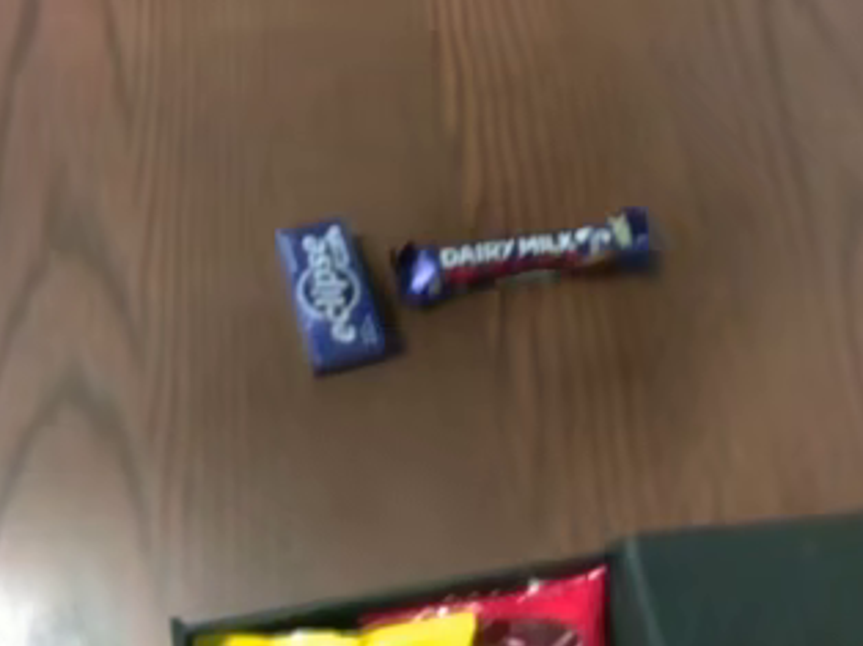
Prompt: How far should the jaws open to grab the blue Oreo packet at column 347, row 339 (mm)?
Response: 40 millimetres.

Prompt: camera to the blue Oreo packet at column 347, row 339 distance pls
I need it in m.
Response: 0.446 metres.

